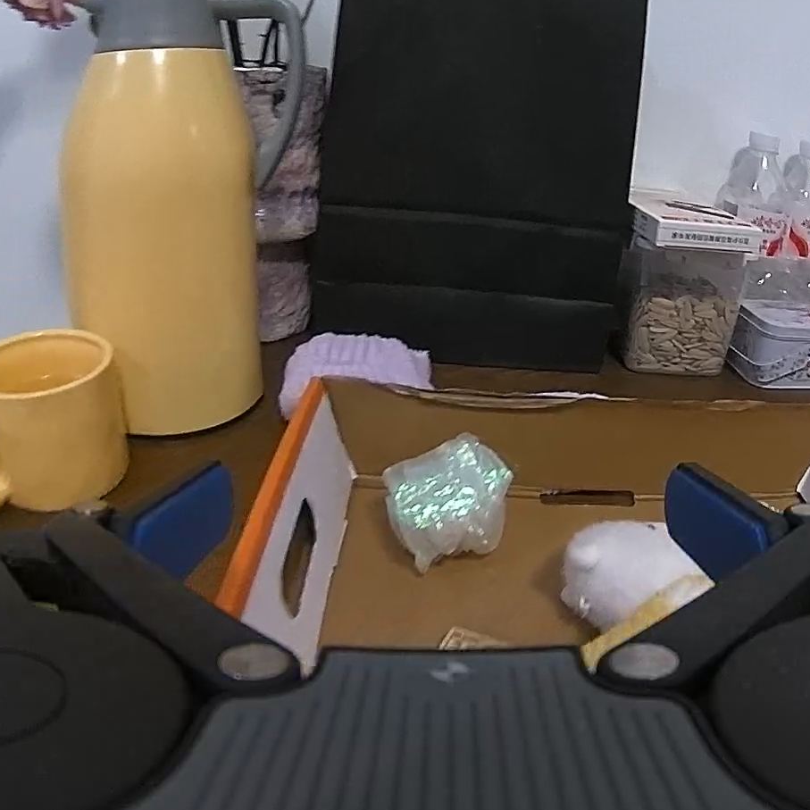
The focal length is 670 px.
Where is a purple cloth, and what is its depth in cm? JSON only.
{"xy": [353, 357], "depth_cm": 43.3}
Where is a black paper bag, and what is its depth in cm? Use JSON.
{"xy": [482, 111], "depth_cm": 51.2}
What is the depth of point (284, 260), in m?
0.56
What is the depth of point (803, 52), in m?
0.59
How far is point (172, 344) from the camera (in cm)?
39.1
